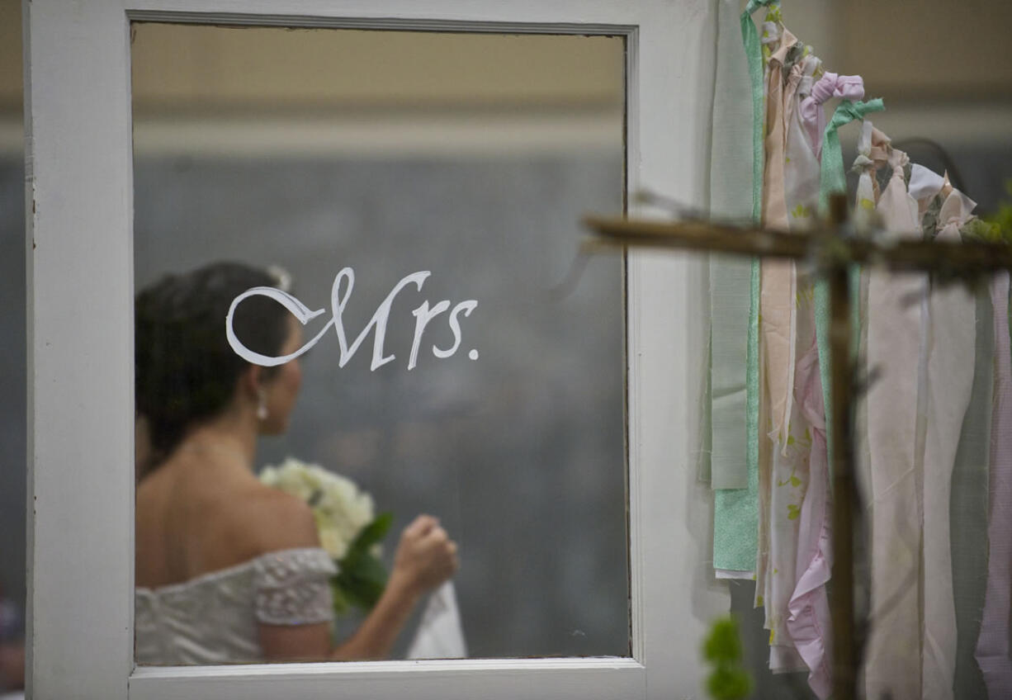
**Looking at the picture, what's the actual width of the lace sleeve at (294, 587)? Report lengths in cm. Round it.**
Approximately 13 cm

**Looking at the picture, what's the actual width of the bride at (216, 497)? Report lengths in cm. Round it.**
Approximately 45 cm

**what depth is the bride at (216, 497) at
Report lengths in cm. Round it.**
Approximately 232 cm

**distance camera the lace sleeve at (294, 587)
Report lengths in cm. Round it.**
Approximately 231 cm

